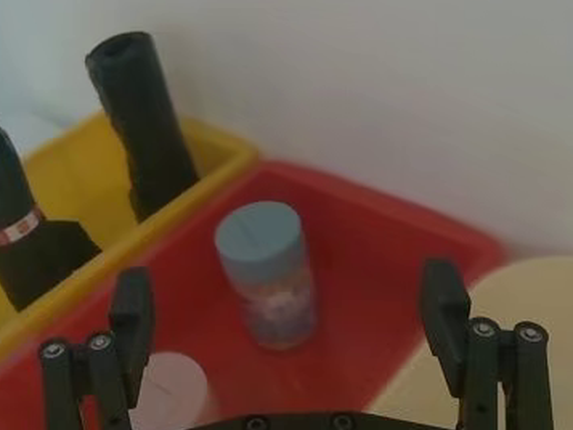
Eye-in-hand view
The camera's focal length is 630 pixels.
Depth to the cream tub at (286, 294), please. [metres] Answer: 0.361 metres
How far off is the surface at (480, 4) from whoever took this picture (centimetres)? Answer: 26.4 centimetres
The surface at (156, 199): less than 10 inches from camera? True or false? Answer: false
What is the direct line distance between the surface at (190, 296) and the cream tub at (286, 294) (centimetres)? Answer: 8.0 centimetres
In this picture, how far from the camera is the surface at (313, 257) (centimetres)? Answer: 43.2 centimetres
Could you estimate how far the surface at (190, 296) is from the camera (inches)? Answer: 16.1 inches
